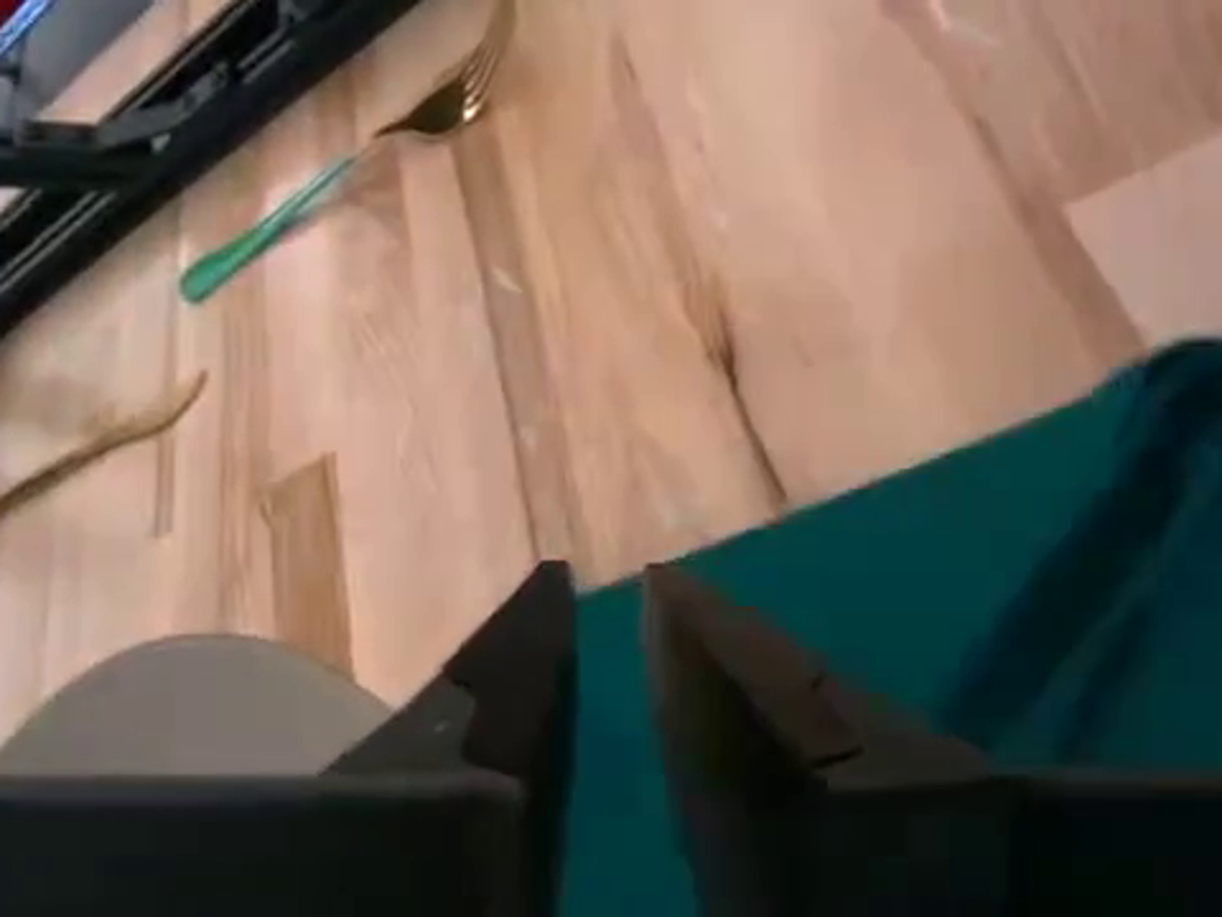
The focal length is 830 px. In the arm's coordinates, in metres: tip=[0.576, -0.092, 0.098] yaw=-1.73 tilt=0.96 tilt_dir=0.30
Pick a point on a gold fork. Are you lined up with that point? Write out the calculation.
Gold fork: pixel (454, 103)
Spot straight below the gripper: (806, 705)
Gap right in the picture ≈ -0.098 m
Gap up in the picture ≈ 0.229 m
Picture right, in the arm's axes = (cos(yaw), sin(yaw)) = (cos(-1.73), sin(-1.73)) = (-0.159, -0.987)
Picture up, in the arm's axes = (-sin(yaw), cos(yaw)) = (0.987, -0.159)
Move = gap right × picture right + gap up × picture up = -0.098 × (-0.159, -0.987) + 0.229 × (0.987, -0.159) = (0.242, 0.060) m
New position = tip + move = (0.576, -0.092) + (0.242, 0.060) = (0.818, -0.032) m
Length of the move = √(0.242² + 0.060²) = 0.249 m
Lined up (within 0.02 m)? 0.249 ≥ 0.02, so no
